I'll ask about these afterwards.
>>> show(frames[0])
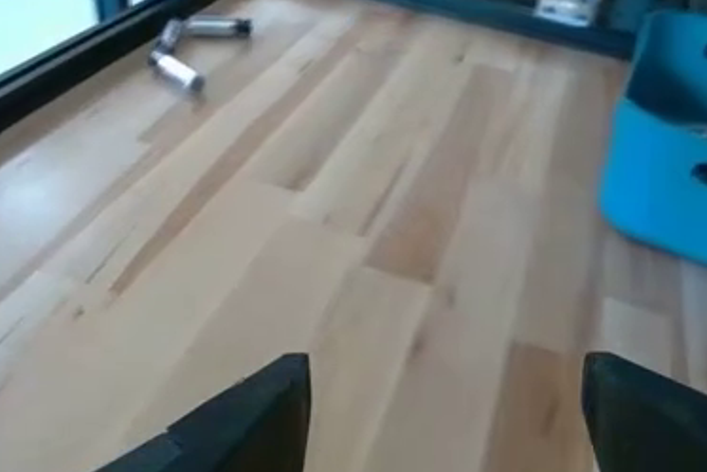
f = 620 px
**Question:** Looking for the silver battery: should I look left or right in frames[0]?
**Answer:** Left.

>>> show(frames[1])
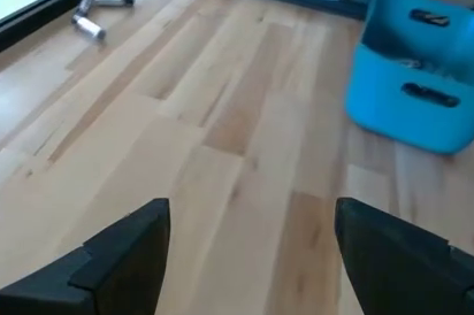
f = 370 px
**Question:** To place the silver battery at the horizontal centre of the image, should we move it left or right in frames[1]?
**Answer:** Right.

